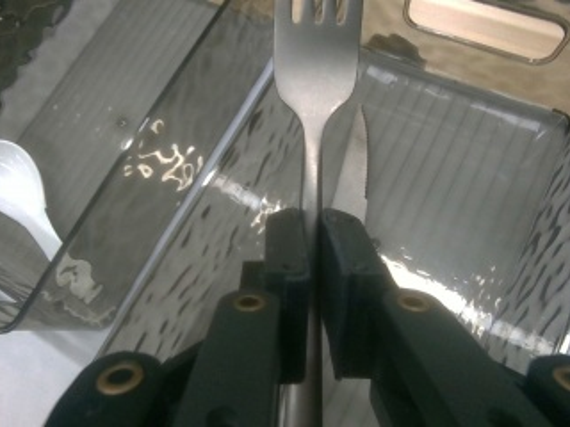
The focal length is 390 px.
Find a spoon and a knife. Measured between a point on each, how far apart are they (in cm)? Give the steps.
Spoon: at (2, 168), depth ~ 26.4 cm
Knife: at (350, 196), depth ~ 24.2 cm
Difference across the image ~ 23.5 cm
Depth difference = 26.4 - 24.2 = 2.2 cm
Distance = sqrt(difference across the image**2 + depth difference**2) = sqrt(23.5**2 + 2.2**2) = 23.6 cm
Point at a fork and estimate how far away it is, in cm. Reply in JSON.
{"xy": [316, 40], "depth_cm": 9.2}
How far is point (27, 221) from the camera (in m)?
0.26
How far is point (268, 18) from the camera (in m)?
0.25
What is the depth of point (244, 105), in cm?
27.2
